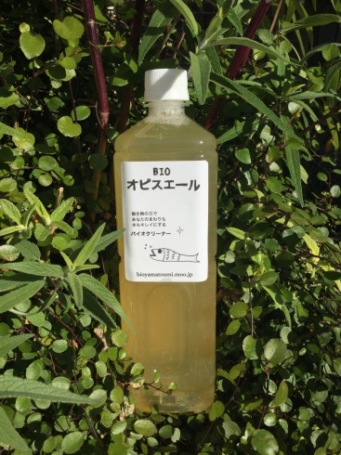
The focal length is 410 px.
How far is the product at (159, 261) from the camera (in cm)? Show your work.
Opposite edges: (165, 68), (165, 412)
True size ≈ 26.8 cm
Size in pixels = 412 - 68 = 344 px
Distance from the camera = focal length * true size / size in pixels = 410 * 26.8 / 344 = 31.9 cm
